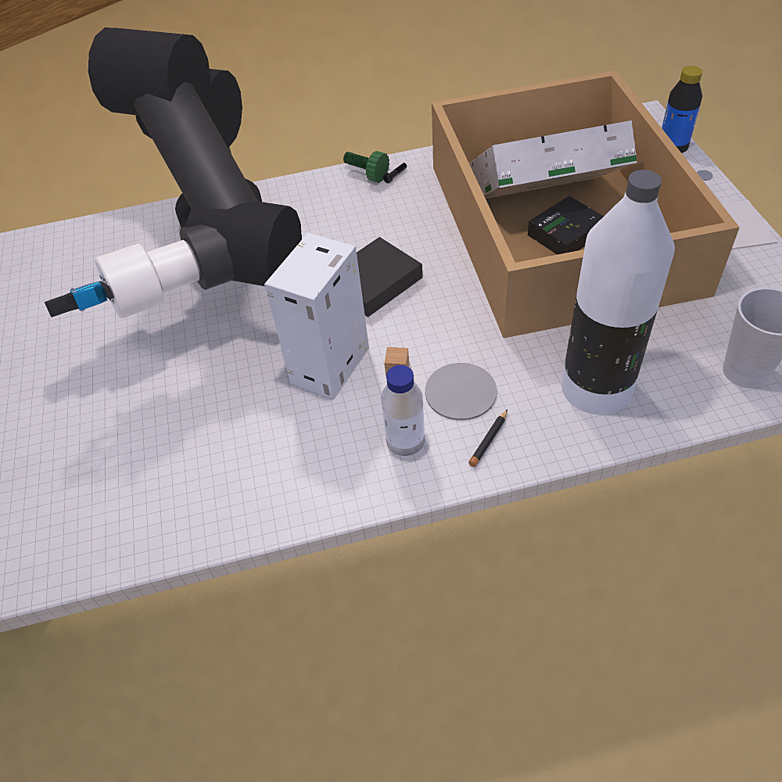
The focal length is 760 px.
Question: How far off is the point at (731, 242) from the box at (564, 226) (mm)? Number only.
Answer: 235

Question: What is the depth value of the cube at (396, 357) (mm)? Number only.
Answer: 970

Question: what depth is the bolt at (371, 165) at
Answer in mm. Number only.
Answer: 1216

